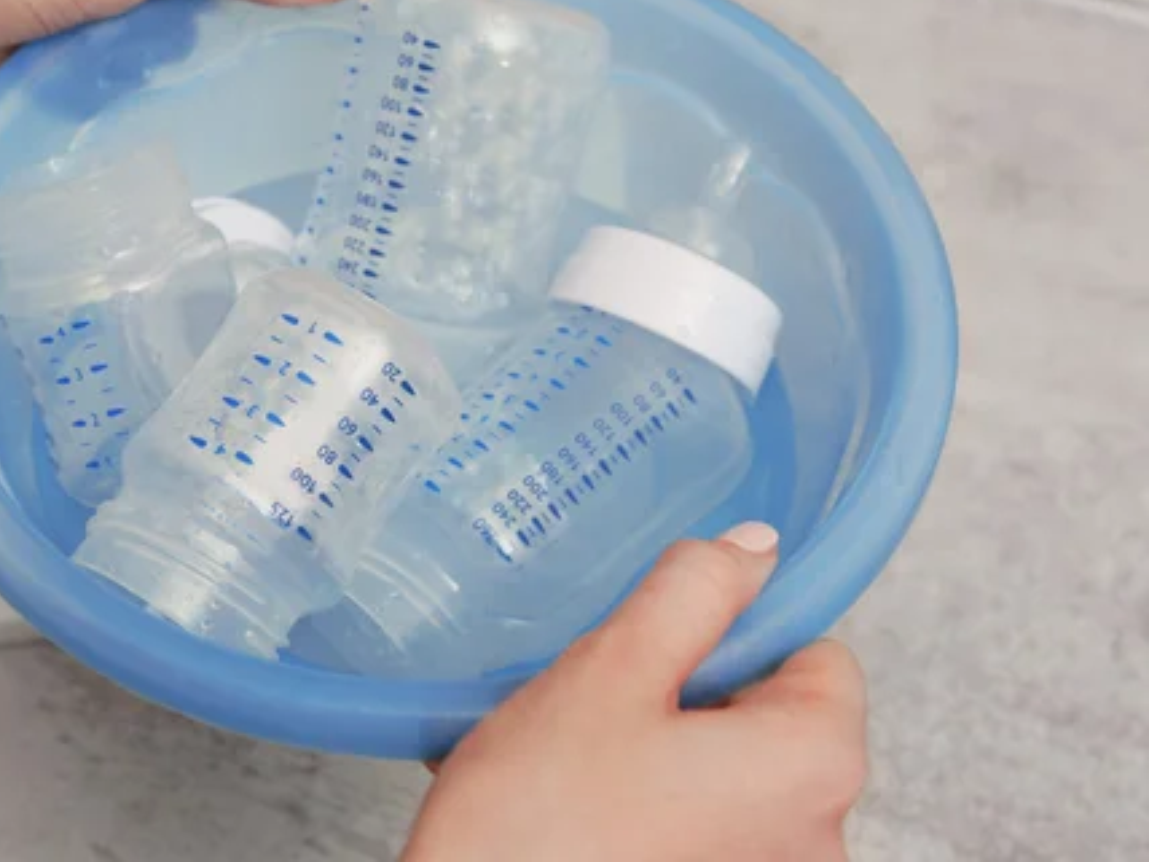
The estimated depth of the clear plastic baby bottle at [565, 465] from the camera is 626 millimeters.
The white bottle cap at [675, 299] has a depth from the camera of 601 millimeters.
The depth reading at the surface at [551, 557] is 629 millimeters.
